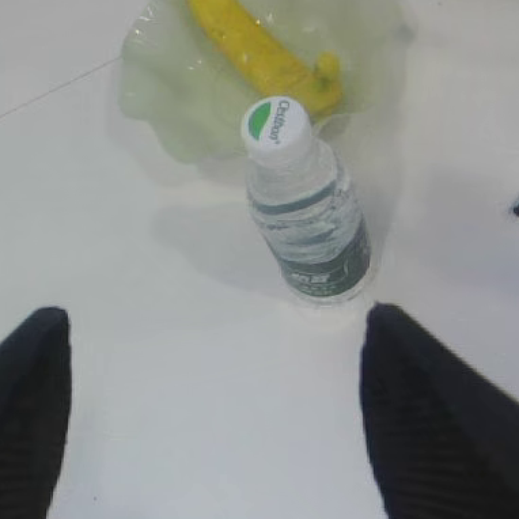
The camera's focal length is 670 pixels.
Q: In a nearest-first ordering of the banana and the bottle @ (305,211) by distance from the camera, would placing the bottle @ (305,211) second be wrong or correct?
A: Wrong.
Q: Rebuilding this photo as paper cutout layers, should the banana be placed in front of the bottle @ (305,211)?
A: No.
Q: In a NumPy image array indexed as img[row, col] with row 0 at the top, is the row index of the banana smaller than that of the bottle @ (305,211)?
A: Yes.
Q: Which way should the gripper move sideways to back away from the banana, left or right, from the camera's view?
A: Left.
